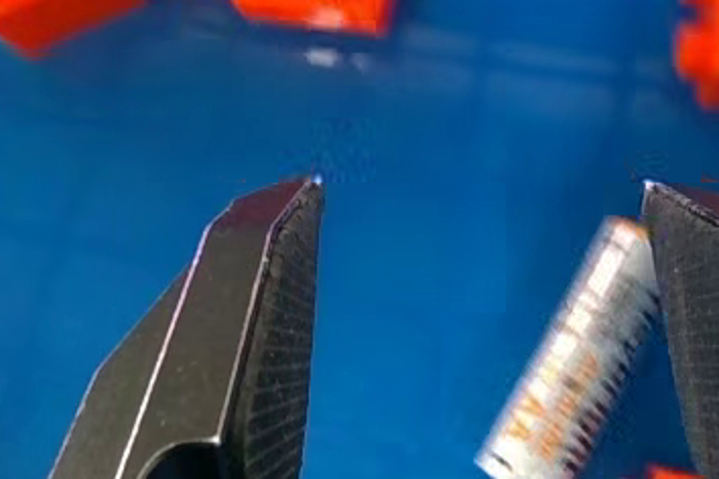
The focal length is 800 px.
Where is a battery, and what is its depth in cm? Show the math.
Location: (549, 425)
Edges: (543, 341), (622, 383)
Size in pixels = √((622 − 543)² + (383 − 341)²) = 89 px
Real size ≈ 1.4 cm
Distance = focal length × real size ÷ size in pixels = 800 × 1.4 ÷ 89 = 12.6 cm
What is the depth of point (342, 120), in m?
0.165
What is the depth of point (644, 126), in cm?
15.0
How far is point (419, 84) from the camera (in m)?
0.164
